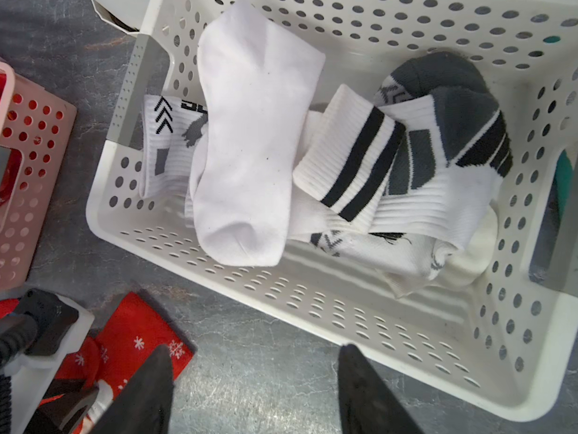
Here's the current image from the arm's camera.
Operator: How much farther forward along the gripper's axis is the white basket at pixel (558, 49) than the fingertips, in inches? Reply in plain English.
Robot: Estimated 5.9 inches.
Operator: How much farther forward along the gripper's axis is the plain white sock at pixel (257, 65) than the fingertips, in inches? Reply in plain English.
Robot: Estimated 6.8 inches.
Operator: Could you tell me how far to the left or right the white basket is from the fingers, in inches? Reply in plain English.
Robot: Best guess: 7.4 inches to the right.
Operator: What horizontal-and-vertical displacement aligns the gripper with the plain white sock at pixel (257, 65), in inches? Reply in plain English.
Robot: You'd go 0.1 inches to the right and 2.3 inches up.
